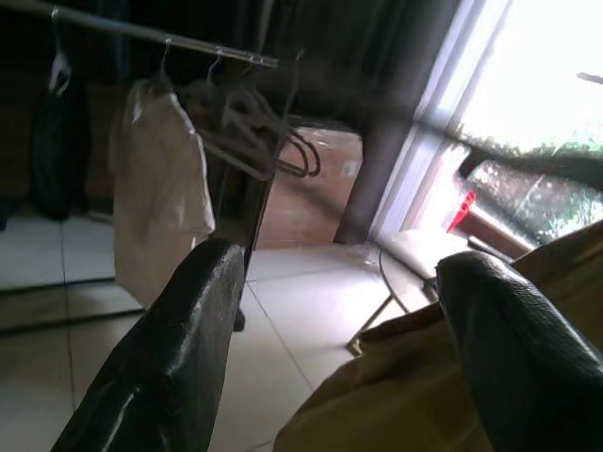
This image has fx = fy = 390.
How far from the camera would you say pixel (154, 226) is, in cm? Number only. 76.0
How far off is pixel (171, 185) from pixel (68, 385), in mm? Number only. 558
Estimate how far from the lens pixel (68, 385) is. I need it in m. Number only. 0.870
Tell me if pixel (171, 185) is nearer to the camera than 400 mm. no
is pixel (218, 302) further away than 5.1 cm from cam yes
